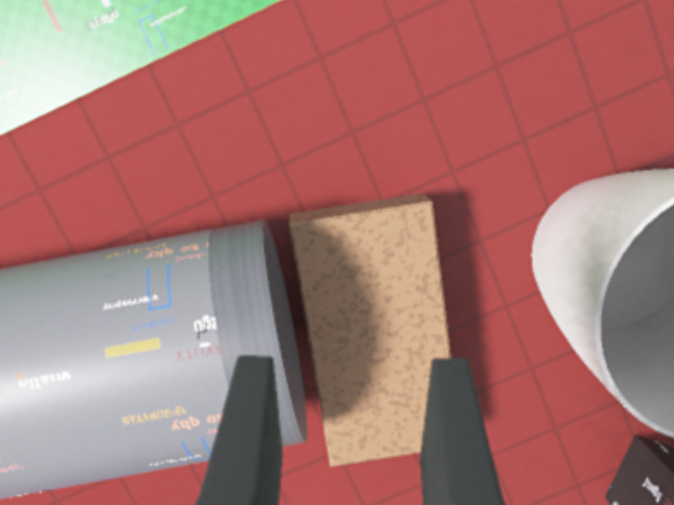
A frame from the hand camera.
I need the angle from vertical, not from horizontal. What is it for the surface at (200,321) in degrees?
63 deg.
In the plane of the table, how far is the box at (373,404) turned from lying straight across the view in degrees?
81 deg.
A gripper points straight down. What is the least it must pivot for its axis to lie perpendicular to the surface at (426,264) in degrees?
0 deg.
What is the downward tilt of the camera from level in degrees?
79 deg.
